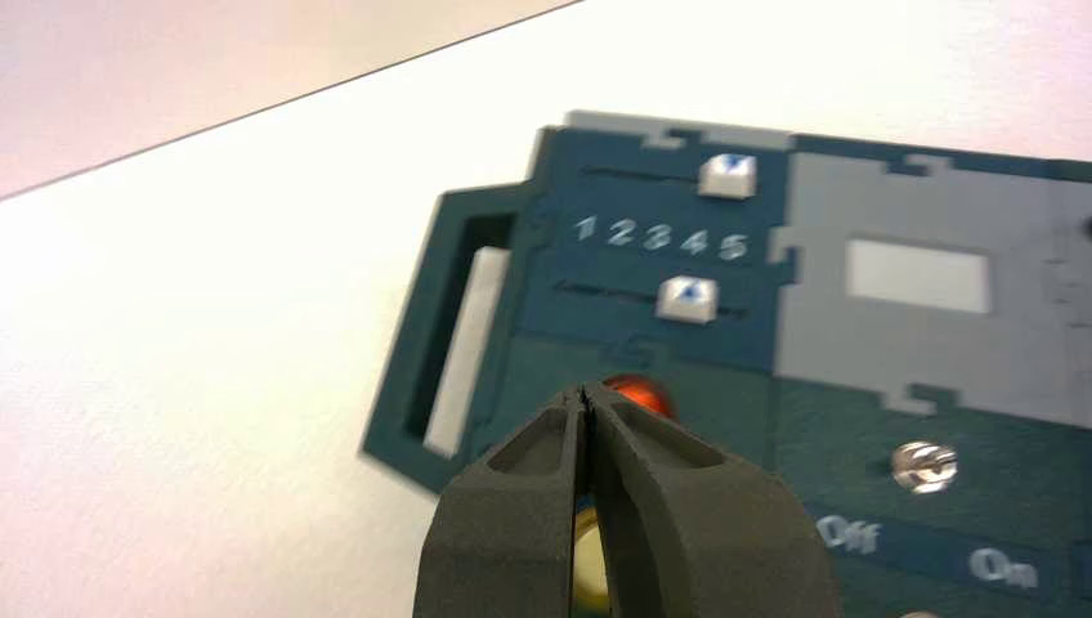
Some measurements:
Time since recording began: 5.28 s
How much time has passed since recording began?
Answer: 5.28 s
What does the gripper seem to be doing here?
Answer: Reaching toward a button on a panel
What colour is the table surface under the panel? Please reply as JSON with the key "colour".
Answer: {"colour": "white"}
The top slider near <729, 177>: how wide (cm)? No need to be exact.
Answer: 2 cm.
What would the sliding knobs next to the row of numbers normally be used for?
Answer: They are normally slid along a track to adjust a setting.
